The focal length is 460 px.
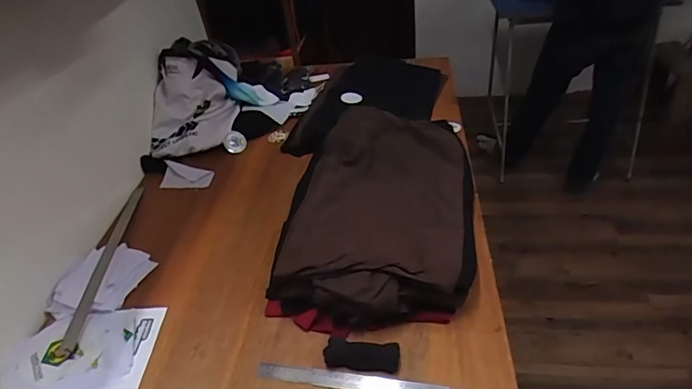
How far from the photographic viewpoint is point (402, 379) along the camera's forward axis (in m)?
0.762

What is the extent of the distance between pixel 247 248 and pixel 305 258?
9.93 inches

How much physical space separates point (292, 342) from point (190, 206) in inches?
19.81

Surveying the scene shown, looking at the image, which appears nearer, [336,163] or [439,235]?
[439,235]

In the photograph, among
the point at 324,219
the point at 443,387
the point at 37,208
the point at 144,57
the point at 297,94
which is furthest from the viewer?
the point at 297,94

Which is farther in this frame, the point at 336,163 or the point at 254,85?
the point at 254,85

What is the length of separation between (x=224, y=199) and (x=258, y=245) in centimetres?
20.1

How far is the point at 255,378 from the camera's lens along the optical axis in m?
0.790

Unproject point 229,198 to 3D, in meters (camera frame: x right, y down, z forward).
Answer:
(-0.301, 0.011, 1.196)

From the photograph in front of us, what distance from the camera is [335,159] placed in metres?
1.092

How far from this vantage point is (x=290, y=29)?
168.4 centimetres

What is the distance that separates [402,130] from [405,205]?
20.2cm

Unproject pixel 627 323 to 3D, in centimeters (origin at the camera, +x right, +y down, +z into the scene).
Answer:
(102.8, 47.0, 169.1)

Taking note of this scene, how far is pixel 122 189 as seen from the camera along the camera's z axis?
47.97 inches

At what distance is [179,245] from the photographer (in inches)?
42.01

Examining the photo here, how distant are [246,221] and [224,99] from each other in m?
0.422

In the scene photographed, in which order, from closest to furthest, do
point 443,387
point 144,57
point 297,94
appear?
1. point 443,387
2. point 144,57
3. point 297,94

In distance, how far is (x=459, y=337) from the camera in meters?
0.810

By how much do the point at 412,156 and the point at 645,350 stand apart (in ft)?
3.918

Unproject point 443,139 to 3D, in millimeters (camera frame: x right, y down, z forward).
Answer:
(228, -129, 1087)

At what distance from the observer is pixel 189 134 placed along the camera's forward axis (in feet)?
4.304

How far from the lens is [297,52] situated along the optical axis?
1725 mm

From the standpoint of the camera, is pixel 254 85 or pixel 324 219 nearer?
pixel 324 219
